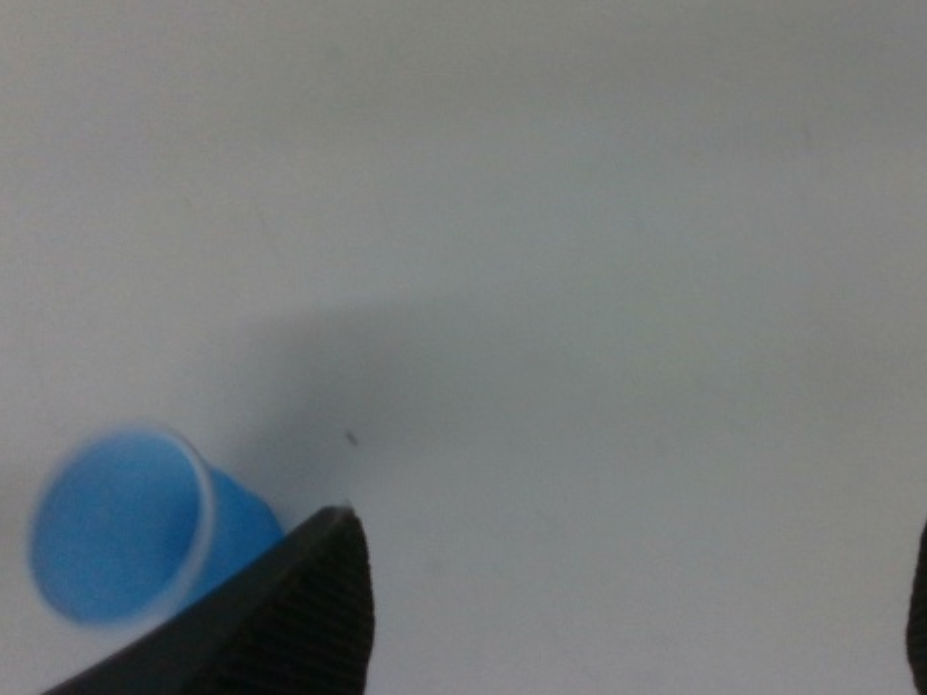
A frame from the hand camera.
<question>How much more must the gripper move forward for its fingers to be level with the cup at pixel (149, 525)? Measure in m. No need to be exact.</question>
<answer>0.21 metres</answer>
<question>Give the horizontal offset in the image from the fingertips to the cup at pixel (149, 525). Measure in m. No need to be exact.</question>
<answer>0.18 metres to the left</answer>
